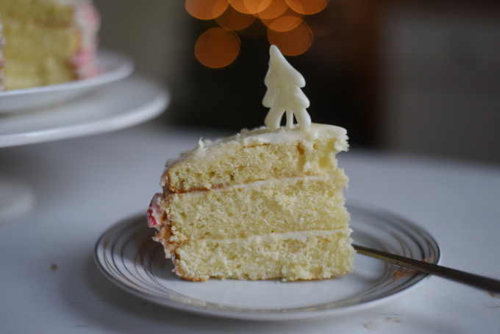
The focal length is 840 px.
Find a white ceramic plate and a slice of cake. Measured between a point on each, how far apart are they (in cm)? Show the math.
White ceramic plate: pixel (268, 297), depth ≈ 38.3 cm
Slice of cake: pixel (258, 201), depth ≈ 40.9 cm
Difference in the image plane ≈ 4.3 cm
Depth difference = 40.9 − 38.3 = 2.6 cm
Total distance = √(difference in the image plane² + depth difference²) = √(4.3² + 2.6²) = 5.0 cm
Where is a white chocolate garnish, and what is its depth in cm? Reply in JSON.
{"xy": [284, 93], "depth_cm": 40.8}
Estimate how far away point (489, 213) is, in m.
0.50
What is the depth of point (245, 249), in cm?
41.1
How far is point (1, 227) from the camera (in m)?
0.47
